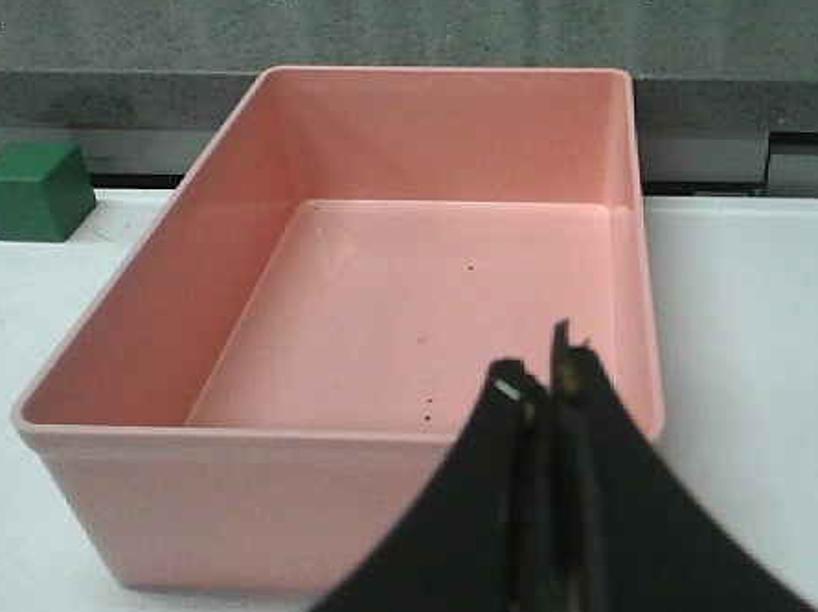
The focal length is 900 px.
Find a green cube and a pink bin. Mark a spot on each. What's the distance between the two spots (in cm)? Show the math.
Green cube: at (34, 190), depth ≈ 58.3 cm
Pink bin: at (381, 230), depth ≈ 60.5 cm
Difference across the image ≈ 21.9 cm
Depth difference = 60.5 - 58.3 = 2.2 cm
Distance = sqrt(difference across the image^2 + depth difference^2) = sqrt(21.9^2 + 2.2^2) = 22.0 cm
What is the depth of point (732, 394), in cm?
47.6
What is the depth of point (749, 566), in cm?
7.0
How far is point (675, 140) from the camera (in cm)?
63.3
